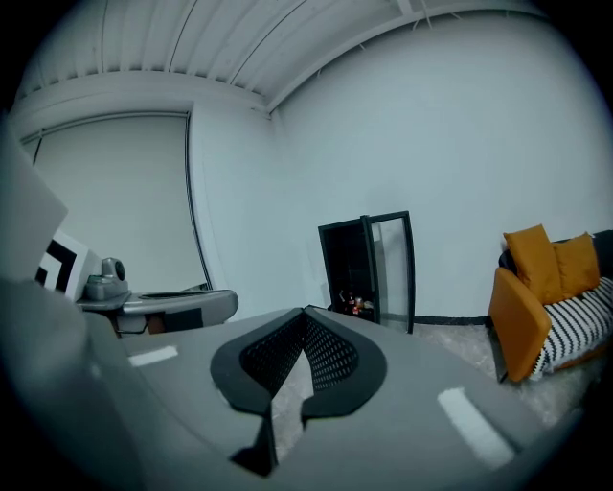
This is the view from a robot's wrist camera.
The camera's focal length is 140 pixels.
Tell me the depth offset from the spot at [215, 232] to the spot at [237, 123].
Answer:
Roughly 165 millimeters.
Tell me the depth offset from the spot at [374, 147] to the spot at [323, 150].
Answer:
Roughly 291 millimeters.
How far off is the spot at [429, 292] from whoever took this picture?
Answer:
Roughly 967 millimeters.
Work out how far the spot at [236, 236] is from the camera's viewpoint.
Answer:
Roughly 1224 millimeters.
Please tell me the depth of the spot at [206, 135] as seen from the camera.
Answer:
Roughly 1040 millimeters.
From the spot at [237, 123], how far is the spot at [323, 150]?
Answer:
Roughly 1038 millimeters.
